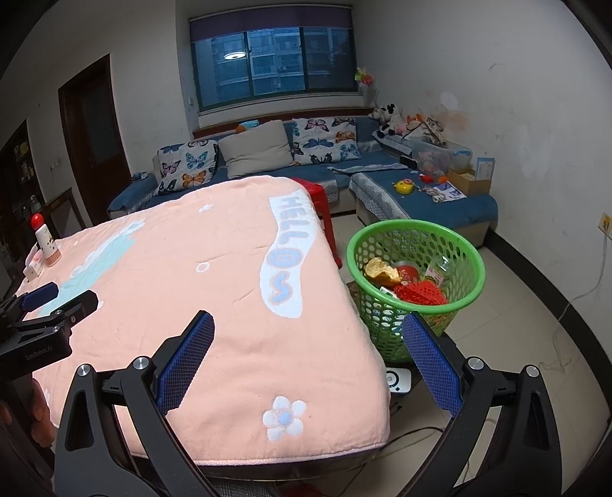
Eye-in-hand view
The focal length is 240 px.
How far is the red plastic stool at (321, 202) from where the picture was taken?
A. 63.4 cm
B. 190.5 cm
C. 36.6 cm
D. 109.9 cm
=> D
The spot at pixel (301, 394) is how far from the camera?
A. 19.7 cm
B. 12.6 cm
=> A
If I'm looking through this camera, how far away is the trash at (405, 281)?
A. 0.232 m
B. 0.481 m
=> B
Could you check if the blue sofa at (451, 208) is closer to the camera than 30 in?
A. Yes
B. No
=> B
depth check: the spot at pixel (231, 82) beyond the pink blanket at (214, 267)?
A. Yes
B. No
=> A
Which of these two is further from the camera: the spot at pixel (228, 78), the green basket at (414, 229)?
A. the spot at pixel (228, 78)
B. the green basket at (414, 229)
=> A
